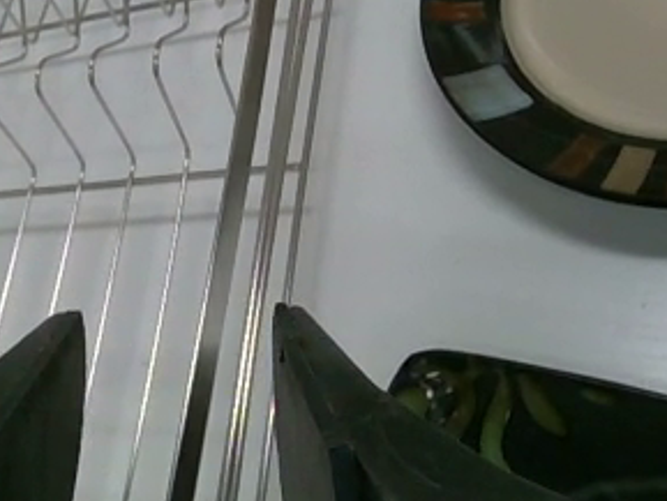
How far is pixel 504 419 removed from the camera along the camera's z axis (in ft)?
1.043

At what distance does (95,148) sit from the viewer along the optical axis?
0.475 m

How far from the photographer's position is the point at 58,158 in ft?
1.584

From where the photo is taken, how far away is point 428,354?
331mm

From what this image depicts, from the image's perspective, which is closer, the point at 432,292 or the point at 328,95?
the point at 432,292

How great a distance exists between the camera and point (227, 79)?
18.12 inches

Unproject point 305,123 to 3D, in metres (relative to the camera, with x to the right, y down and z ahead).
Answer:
(-0.014, -0.060, 0.430)

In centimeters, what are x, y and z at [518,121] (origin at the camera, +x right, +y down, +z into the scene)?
(7.0, -5.0, 36.4)

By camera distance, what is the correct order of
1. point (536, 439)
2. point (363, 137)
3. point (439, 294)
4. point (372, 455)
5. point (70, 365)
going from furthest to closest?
point (363, 137), point (439, 294), point (536, 439), point (70, 365), point (372, 455)

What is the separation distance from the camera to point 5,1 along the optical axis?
21.94 inches

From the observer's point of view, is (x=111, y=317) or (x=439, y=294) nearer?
(x=439, y=294)

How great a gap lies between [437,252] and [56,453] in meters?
0.274

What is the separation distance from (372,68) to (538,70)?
82mm

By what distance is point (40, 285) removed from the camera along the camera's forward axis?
44.8cm

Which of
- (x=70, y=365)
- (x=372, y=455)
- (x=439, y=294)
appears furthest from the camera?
(x=439, y=294)

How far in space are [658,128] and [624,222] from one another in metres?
0.037

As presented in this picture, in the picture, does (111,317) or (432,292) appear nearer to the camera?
(432,292)

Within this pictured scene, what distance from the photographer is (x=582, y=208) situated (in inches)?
14.31

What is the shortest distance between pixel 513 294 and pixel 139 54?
0.829 feet

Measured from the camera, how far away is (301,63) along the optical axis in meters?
0.446

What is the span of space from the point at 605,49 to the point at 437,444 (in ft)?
1.034

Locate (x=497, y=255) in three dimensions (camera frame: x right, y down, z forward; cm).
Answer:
(6.3, 0.1, 36.7)

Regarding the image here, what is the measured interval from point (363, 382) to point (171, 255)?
323 millimetres
